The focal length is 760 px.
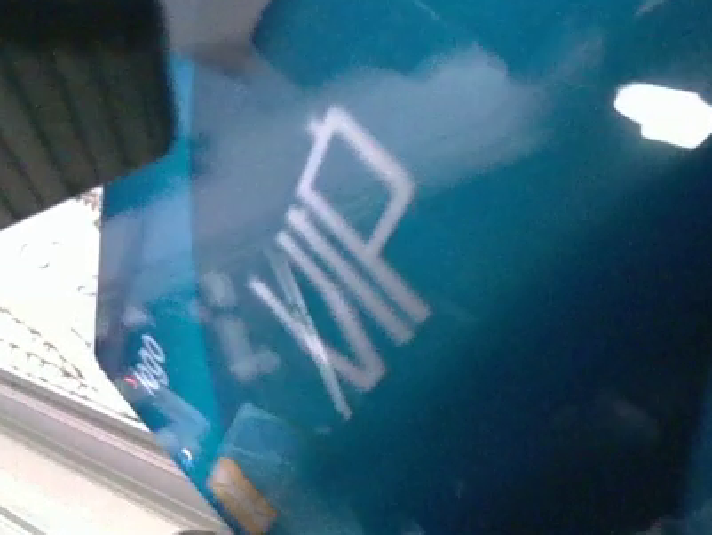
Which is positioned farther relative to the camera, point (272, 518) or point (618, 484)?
point (272, 518)

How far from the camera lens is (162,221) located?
6.5cm

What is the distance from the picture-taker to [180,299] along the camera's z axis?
0.068 meters

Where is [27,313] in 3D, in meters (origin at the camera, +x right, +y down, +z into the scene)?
(-0.044, 0.006, 0.101)

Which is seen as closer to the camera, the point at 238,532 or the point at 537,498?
the point at 537,498

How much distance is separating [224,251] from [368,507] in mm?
25

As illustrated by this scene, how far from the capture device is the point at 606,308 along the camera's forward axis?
0.045 meters

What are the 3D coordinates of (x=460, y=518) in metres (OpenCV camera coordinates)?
(0.008, 0.019, 0.058)

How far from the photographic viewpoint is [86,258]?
0.281 feet

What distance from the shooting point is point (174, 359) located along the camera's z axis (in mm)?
73

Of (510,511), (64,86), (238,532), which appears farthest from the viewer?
(238,532)

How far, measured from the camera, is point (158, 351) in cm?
7.4

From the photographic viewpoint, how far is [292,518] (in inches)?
2.80

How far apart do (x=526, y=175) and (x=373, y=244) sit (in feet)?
0.038

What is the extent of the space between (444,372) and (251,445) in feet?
0.084

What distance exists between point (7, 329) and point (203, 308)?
5.6 cm

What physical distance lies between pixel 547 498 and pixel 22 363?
0.285ft

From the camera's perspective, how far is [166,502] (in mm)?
124

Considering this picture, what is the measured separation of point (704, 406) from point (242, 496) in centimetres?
4.7

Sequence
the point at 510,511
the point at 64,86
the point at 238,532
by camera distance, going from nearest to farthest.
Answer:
the point at 64,86, the point at 510,511, the point at 238,532

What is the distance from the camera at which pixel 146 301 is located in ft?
0.235

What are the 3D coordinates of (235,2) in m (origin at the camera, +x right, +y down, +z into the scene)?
(-0.008, -0.017, 0.049)
